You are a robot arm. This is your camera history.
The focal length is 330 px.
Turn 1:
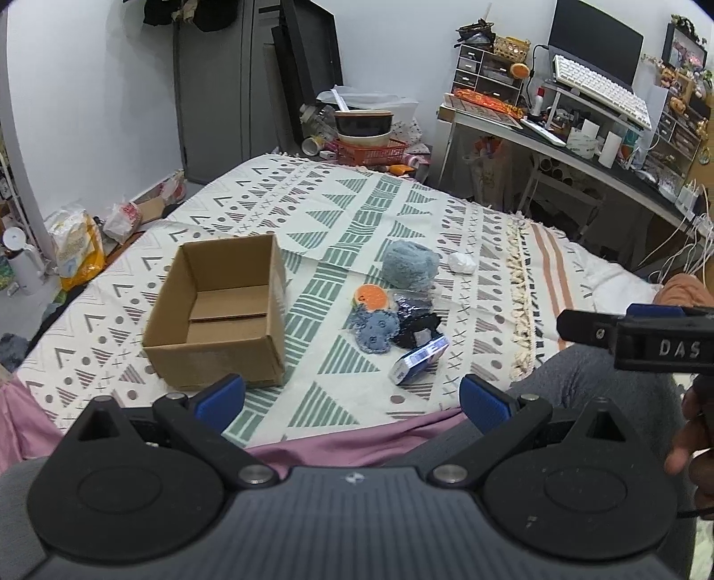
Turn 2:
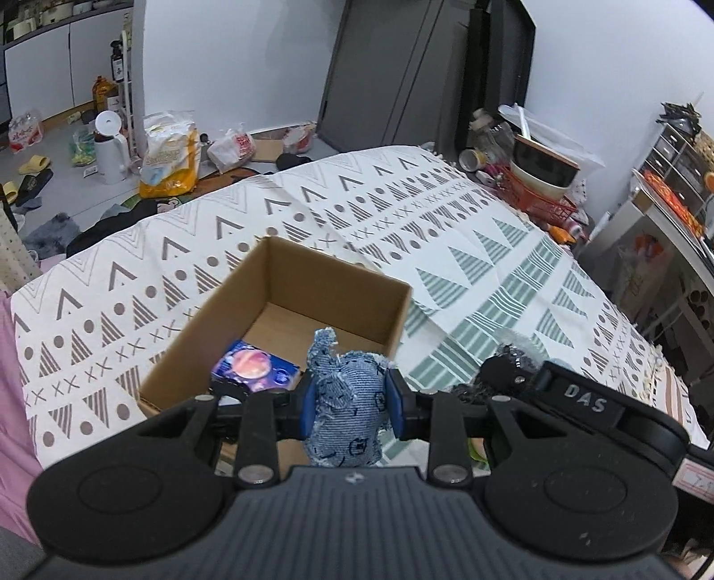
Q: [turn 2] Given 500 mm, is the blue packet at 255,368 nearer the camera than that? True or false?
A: true
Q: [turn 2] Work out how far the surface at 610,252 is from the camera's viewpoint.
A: 803 mm, roughly.
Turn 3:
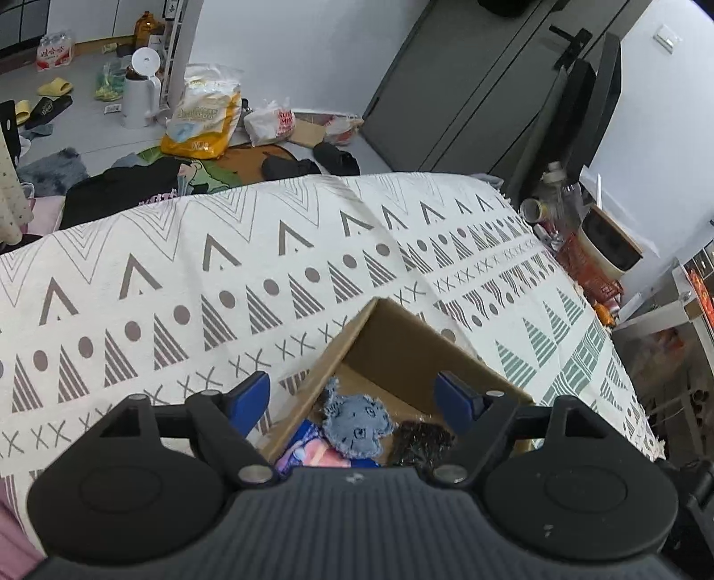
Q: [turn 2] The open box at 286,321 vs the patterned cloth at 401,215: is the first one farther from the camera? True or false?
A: false
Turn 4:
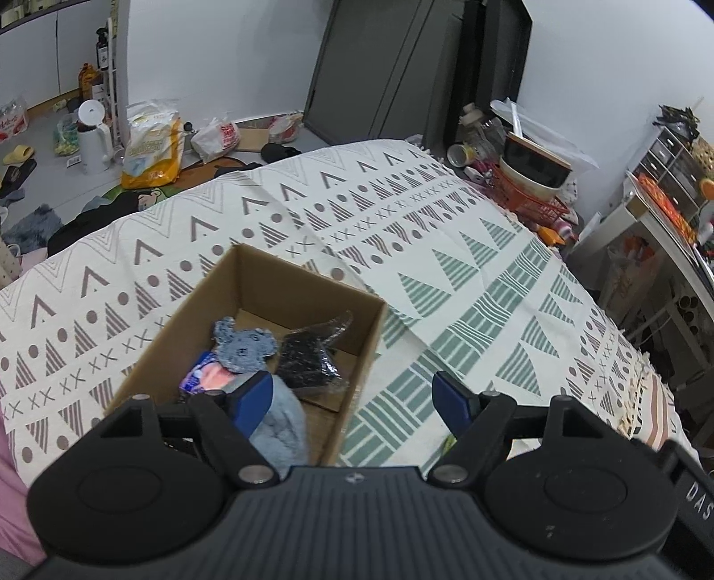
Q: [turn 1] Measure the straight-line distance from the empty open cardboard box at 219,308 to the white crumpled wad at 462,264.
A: I'd say 411 mm.
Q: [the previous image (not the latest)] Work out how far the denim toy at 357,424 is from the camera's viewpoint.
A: Close to 230 mm.
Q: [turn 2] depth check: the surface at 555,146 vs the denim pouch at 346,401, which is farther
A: The surface at 555,146 sits farther back.
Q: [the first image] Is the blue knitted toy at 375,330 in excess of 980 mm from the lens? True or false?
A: false
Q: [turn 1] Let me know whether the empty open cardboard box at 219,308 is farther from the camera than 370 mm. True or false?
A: true
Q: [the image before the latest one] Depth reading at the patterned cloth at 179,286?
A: About 260 mm.
